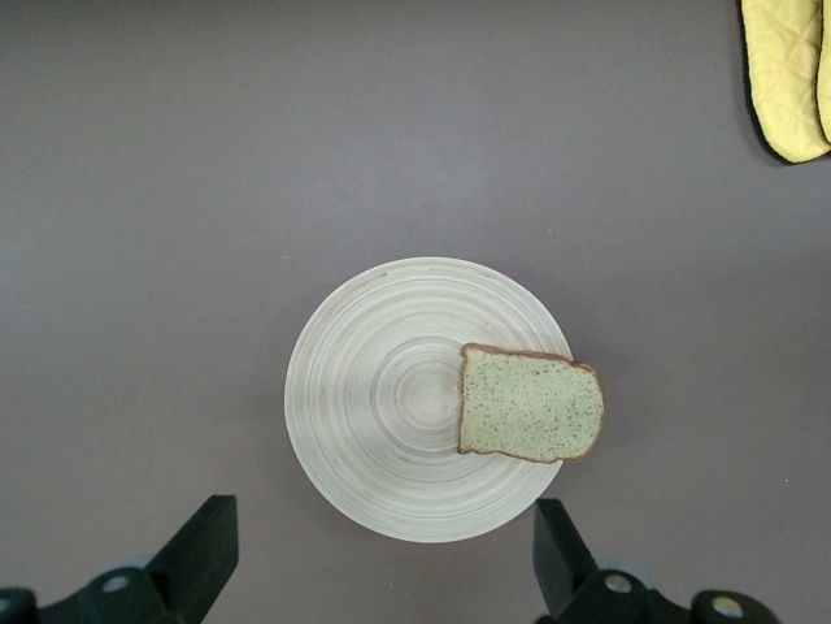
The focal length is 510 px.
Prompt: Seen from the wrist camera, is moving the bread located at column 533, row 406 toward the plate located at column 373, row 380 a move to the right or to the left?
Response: left

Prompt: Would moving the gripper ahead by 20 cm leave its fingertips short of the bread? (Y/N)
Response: Y

